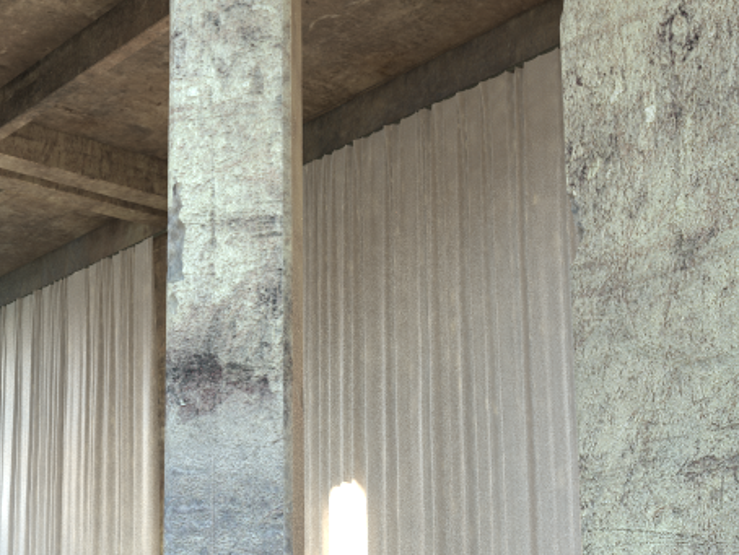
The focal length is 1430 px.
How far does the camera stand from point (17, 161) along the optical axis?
1870cm

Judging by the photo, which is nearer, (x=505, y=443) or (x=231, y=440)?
(x=231, y=440)

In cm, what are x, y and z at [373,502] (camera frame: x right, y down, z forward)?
(5, 260, 1642)

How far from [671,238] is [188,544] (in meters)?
1.39

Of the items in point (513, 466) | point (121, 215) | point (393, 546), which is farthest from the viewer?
point (121, 215)

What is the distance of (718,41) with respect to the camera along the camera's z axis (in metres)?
3.51

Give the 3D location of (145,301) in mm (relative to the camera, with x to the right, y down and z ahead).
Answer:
(-3287, 364, 20975)

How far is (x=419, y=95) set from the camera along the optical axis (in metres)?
17.5

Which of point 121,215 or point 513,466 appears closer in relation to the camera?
point 513,466

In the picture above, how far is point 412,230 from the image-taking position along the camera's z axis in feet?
55.3

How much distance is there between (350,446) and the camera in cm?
1697

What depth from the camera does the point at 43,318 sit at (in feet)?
76.3

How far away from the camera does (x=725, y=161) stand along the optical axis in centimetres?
342

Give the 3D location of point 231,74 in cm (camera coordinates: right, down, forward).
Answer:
(-37, -53, 386)

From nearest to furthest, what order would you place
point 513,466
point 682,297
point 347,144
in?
point 682,297, point 513,466, point 347,144

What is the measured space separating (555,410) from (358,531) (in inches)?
125

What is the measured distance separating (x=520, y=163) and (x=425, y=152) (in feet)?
5.03

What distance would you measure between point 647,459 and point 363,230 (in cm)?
1414

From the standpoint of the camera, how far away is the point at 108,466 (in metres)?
20.9

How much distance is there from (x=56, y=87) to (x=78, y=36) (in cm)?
66

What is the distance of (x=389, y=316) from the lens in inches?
665

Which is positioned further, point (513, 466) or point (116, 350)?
point (116, 350)

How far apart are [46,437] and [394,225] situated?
836 cm
